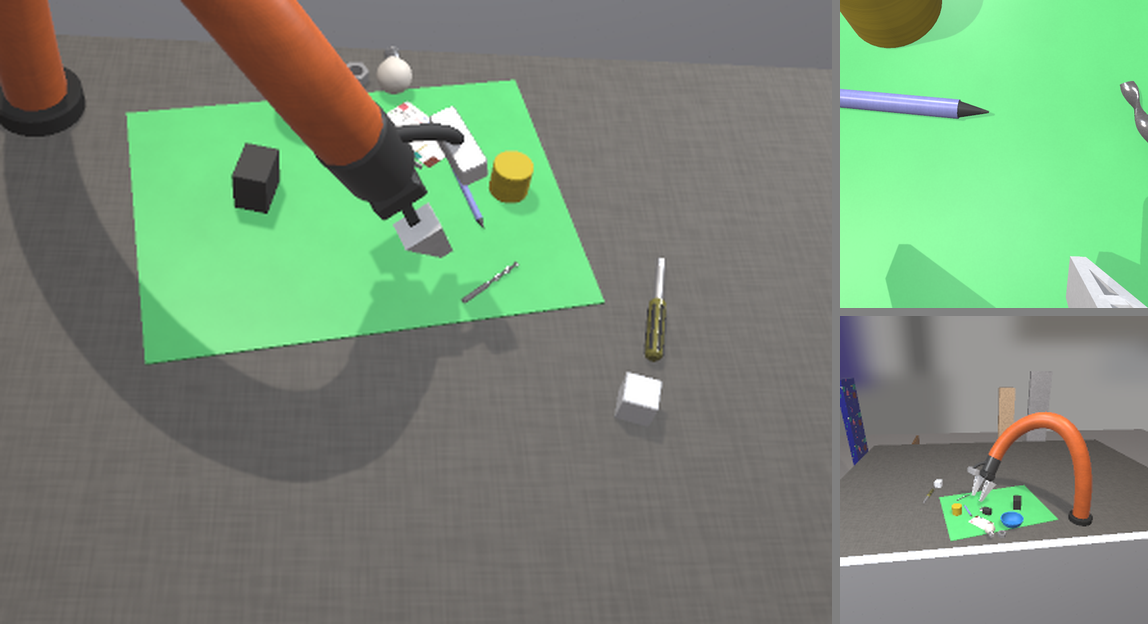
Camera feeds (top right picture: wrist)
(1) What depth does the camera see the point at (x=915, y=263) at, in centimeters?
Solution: About 12.8 cm
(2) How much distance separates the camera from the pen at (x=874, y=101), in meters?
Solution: About 0.136 m
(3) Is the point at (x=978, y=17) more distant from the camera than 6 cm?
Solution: Yes
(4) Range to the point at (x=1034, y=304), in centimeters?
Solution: About 12.2 cm
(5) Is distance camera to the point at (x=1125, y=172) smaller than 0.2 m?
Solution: Yes
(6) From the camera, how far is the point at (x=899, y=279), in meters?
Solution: About 0.127 m
